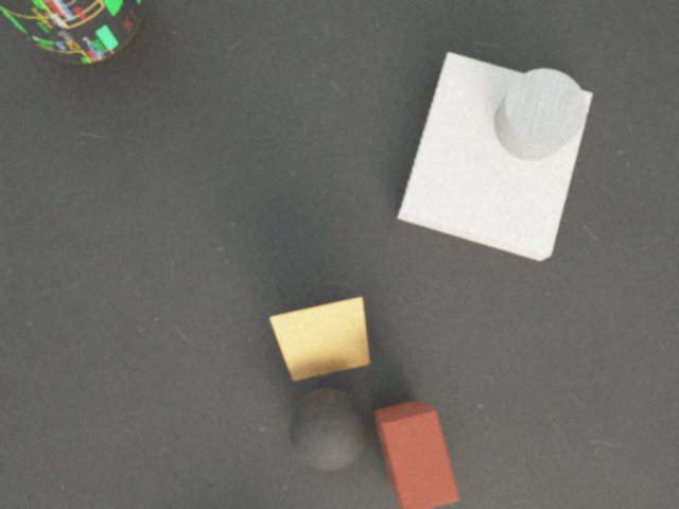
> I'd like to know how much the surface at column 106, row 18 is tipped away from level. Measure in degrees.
90 degrees
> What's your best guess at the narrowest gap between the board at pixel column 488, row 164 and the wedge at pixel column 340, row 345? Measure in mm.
59mm
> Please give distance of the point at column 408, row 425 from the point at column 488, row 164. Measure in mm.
158mm
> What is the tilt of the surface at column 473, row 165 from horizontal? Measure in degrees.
0 degrees
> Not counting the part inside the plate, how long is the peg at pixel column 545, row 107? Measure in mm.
27mm
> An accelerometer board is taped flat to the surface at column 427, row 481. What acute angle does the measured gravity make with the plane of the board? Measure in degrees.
90 degrees
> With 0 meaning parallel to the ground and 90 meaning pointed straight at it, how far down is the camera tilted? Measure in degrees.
81 degrees
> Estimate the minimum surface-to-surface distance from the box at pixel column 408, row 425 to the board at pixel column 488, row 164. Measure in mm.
98mm
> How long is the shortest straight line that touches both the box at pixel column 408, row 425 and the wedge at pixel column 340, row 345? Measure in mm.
26mm
